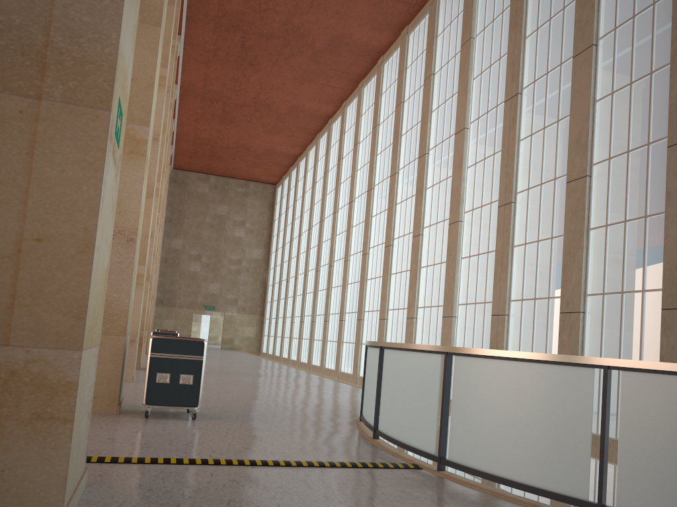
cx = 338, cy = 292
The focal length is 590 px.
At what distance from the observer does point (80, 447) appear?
547 cm

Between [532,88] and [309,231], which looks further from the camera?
[309,231]

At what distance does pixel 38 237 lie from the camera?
190 inches

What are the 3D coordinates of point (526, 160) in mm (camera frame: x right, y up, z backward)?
(5734, 4001, -17834)

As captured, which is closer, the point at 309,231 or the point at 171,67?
the point at 171,67

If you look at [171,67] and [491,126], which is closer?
[491,126]

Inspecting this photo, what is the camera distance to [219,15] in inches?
1144

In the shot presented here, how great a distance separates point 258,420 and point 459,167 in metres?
13.8

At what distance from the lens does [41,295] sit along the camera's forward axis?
15.8 feet

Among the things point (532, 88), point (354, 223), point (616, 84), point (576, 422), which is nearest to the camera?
point (576, 422)

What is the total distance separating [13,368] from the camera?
4716 millimetres

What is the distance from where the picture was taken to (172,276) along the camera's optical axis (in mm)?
57186

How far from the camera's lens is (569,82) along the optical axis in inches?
639

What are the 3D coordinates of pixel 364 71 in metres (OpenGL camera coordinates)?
(1.51, 12.72, -33.75)

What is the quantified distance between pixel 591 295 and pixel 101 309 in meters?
12.1

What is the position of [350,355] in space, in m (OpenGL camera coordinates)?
(0.64, -3.51, -32.15)

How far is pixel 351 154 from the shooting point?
35975 millimetres

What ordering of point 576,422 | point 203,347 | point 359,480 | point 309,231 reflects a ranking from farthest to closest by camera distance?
point 309,231 > point 203,347 > point 359,480 > point 576,422

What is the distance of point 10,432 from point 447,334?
17.8 meters

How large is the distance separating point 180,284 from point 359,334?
31671 mm

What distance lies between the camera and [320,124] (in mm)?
42579

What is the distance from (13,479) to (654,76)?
1455 centimetres

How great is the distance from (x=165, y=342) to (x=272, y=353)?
42.2 metres
